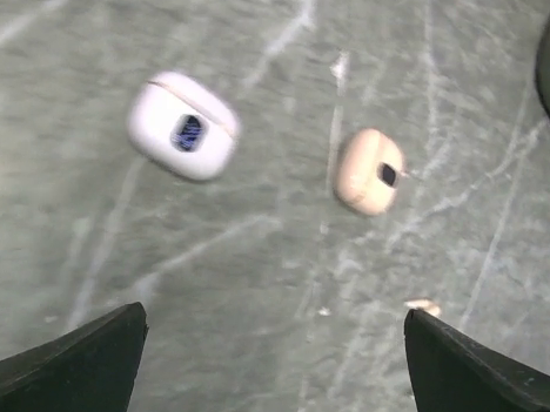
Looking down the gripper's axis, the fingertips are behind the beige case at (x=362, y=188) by 14.2 cm.
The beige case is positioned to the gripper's right.
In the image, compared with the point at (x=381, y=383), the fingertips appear higher.
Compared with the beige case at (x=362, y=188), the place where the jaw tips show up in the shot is lower.
